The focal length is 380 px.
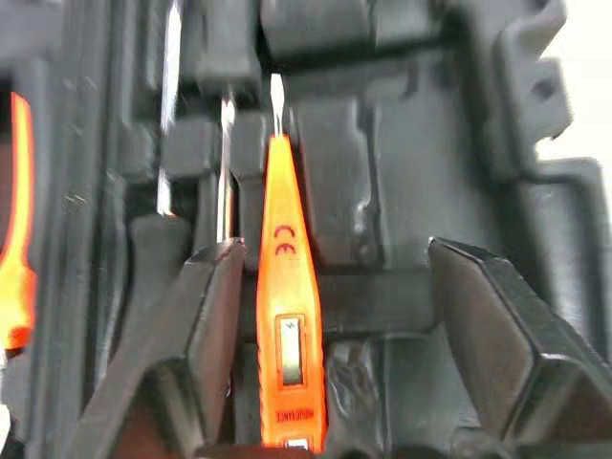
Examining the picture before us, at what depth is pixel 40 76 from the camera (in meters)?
0.138

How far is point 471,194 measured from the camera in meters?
0.114

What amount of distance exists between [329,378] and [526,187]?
0.073 m

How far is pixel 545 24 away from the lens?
0.103 metres

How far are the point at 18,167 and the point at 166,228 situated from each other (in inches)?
2.55

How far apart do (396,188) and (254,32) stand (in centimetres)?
7.1

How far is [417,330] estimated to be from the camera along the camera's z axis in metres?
0.103

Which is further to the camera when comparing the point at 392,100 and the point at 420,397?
the point at 392,100

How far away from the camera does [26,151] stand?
132 millimetres

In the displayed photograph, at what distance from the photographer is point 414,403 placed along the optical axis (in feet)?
0.328

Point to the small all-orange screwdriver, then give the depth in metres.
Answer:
(284, 335), 0.099 metres

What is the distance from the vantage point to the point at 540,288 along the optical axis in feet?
0.313

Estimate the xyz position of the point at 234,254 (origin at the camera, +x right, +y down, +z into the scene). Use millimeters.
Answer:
(-19, 7, 102)

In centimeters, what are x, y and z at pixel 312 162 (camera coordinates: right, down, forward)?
(0.2, -2.1, 11.5)

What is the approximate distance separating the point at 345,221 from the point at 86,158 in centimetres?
8.8

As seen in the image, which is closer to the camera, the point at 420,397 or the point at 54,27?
the point at 420,397

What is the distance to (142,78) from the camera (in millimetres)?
130
